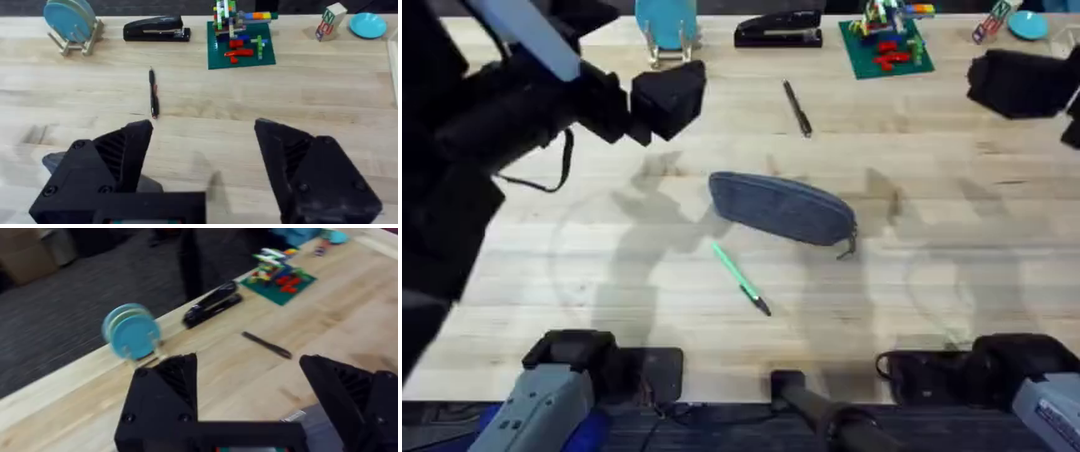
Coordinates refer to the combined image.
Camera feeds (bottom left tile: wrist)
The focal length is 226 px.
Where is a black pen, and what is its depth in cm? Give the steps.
Pixel: (267, 344)
Endpoints: (241, 332), (292, 357)
Span in pixels = √((292 − 241)² + (357 − 332)²) = 57 px
Actual span ≈ 13.0 cm
Depth = focal length × actual span ÷ span in pixels = 226 × 13.0 ÷ 57 = 51.5 cm
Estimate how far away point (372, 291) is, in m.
0.607
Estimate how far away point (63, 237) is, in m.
2.653
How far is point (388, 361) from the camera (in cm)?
47.5
